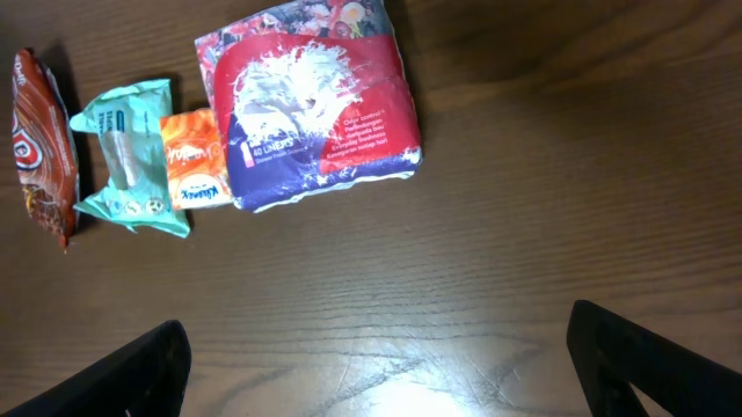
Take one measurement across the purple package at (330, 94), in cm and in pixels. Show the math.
True size ≈ 12.4 cm
Edge pixels: (218, 123), (402, 76)
Size in the image = √((402 - 218)² + (123 - 76)²) = 190 px
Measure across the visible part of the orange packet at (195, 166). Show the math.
True size ≈ 7.1 cm
Edge pixels: (186, 114), (203, 206)
Size in the image = √((203 - 186)² + (206 - 114)²) = 94 px
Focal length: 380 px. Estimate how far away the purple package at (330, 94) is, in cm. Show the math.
Depth = focal length × true size / size in the image = 380 × 12.4 / 190 = 24.8 cm
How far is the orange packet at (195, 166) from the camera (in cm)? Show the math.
Depth = focal length × true size / size in the image = 380 × 7.1 / 94 = 28.7 cm
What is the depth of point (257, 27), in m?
0.242
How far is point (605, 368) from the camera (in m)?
0.081
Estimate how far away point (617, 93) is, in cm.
25.2
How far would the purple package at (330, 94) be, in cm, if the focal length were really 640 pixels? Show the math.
Depth = focal length × true size / size in the image = 640 × 12.4 / 190 = 41.8 cm
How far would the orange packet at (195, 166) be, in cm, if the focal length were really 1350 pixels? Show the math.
Depth = focal length × true size / size in the image = 1350 × 7.1 / 94 = 102.0 cm
